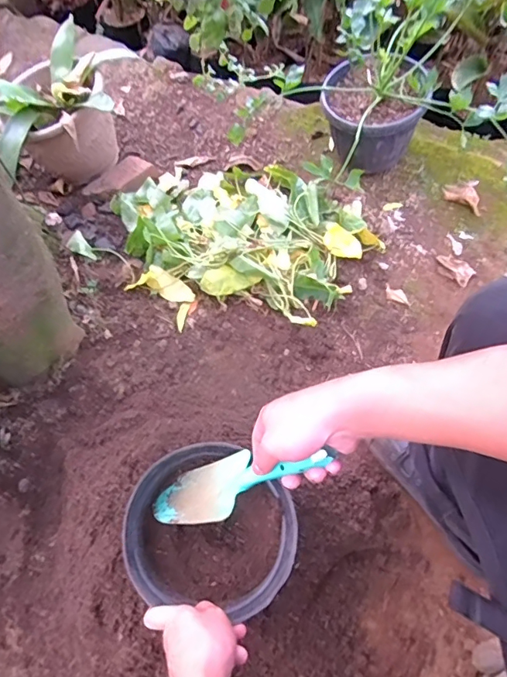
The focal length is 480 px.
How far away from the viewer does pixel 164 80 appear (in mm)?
1184

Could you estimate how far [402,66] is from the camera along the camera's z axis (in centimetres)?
89.7

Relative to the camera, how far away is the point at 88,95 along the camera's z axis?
89.6 cm

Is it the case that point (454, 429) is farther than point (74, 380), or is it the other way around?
point (74, 380)

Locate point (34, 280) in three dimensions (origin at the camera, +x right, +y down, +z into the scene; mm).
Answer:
(-288, -77, 617)

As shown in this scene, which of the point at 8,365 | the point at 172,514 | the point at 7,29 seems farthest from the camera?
the point at 7,29

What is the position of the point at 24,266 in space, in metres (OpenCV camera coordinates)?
(-0.286, -0.090, 0.585)

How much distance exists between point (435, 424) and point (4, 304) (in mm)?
530

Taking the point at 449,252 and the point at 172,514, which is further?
the point at 449,252

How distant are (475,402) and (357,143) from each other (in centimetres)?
67.4

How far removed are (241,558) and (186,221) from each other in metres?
0.619

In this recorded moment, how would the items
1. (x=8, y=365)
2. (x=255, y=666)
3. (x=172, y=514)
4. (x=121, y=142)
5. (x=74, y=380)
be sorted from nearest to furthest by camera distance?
1. (x=172, y=514)
2. (x=255, y=666)
3. (x=8, y=365)
4. (x=74, y=380)
5. (x=121, y=142)

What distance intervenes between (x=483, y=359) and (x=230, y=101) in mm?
970

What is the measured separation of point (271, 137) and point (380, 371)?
83.7 centimetres

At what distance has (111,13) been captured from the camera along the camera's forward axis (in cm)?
147.3

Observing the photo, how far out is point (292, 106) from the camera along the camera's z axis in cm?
107.0

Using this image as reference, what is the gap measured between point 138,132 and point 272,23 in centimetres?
47.3

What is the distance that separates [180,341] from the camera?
0.813 m

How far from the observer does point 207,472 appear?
511 mm

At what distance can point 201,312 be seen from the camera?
33.12 inches

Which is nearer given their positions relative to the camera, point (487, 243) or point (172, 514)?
point (172, 514)

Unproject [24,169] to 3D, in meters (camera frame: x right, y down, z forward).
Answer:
(-0.523, -0.385, 1.073)

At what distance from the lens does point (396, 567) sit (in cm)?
64.3
